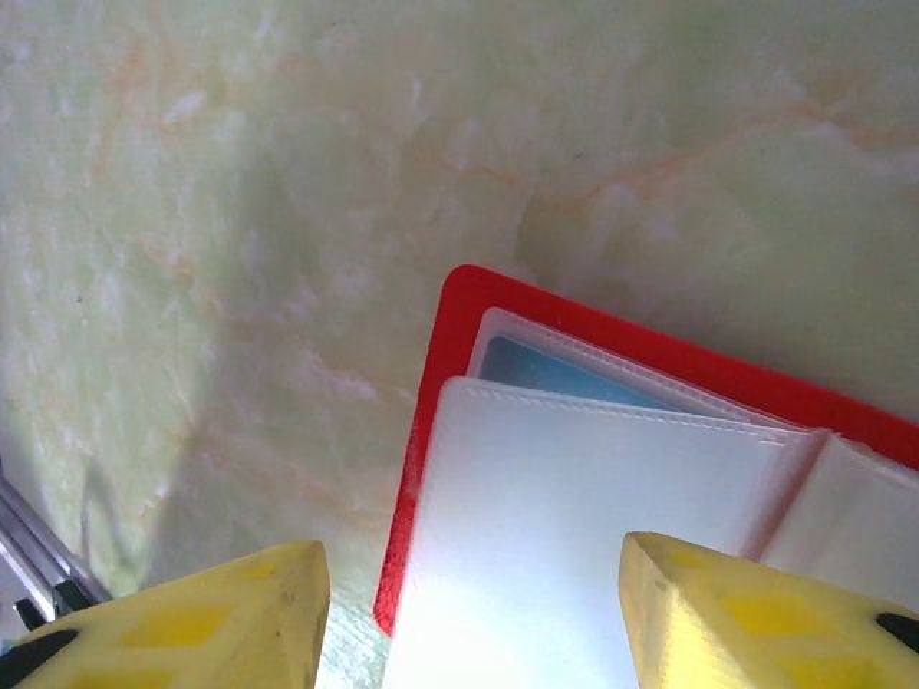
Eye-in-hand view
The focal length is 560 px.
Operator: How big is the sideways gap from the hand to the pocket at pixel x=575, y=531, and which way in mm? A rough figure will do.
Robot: right: 22mm
